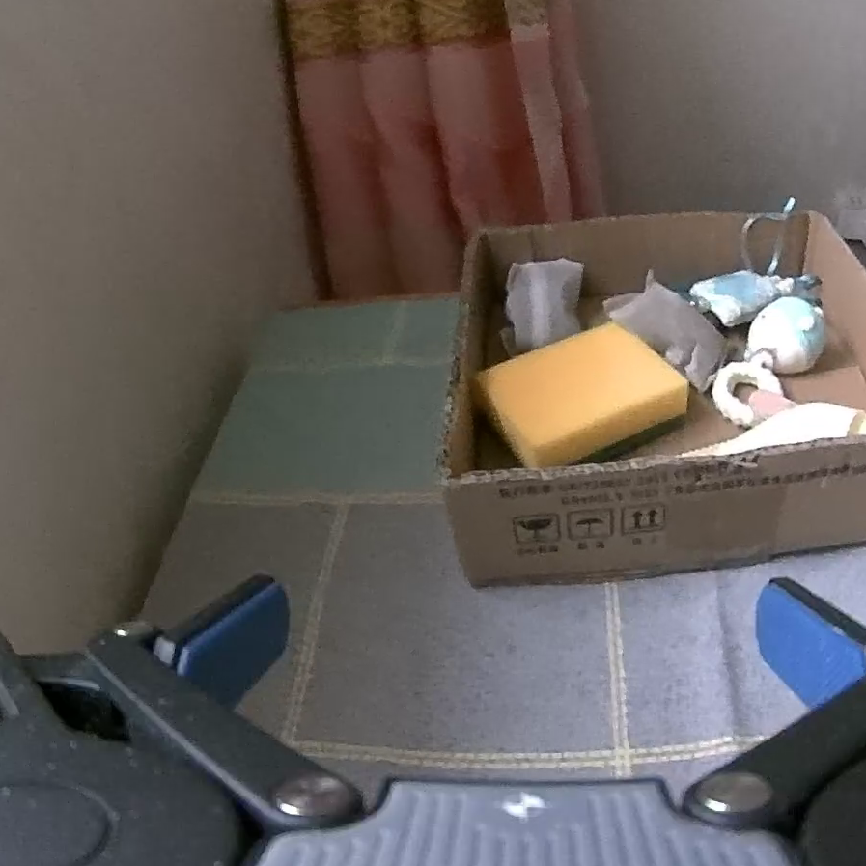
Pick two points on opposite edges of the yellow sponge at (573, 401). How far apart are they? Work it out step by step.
Physical span ~ 10.2 cm
Endpoints: (499, 430), (670, 366)
Apparent span = sqrt((670 - 499)**2 + (430 - 366)**2) = 183 px
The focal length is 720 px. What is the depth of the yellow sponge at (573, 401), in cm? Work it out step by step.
Depth = focal length * physical span / apparent span = 720 * 10.2 / 183 = 40.1 cm
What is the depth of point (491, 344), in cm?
48.2
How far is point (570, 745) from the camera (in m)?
0.28
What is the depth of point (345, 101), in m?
0.70
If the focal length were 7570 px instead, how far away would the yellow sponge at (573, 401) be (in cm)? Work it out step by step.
Depth = focal length * physical span / apparent span = 7570 * 10.2 / 183 = 421.9 cm
